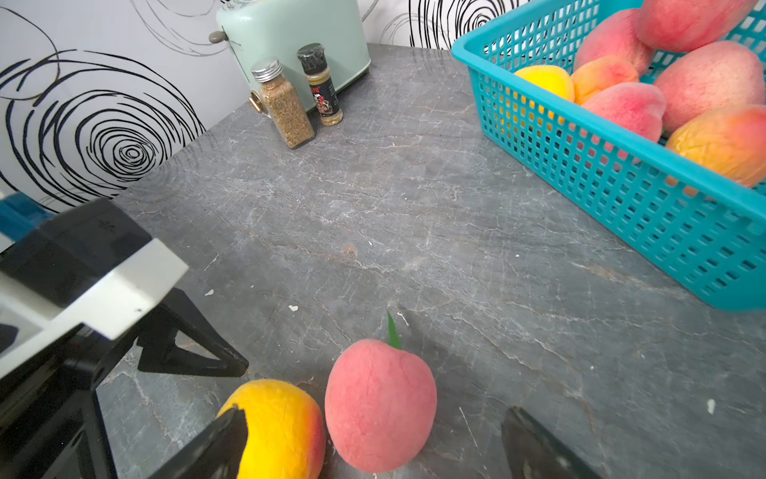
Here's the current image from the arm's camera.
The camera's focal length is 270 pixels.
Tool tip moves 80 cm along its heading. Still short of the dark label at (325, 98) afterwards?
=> No.
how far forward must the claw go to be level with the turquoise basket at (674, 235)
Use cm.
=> 11.4 cm.
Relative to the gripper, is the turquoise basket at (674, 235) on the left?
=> No.
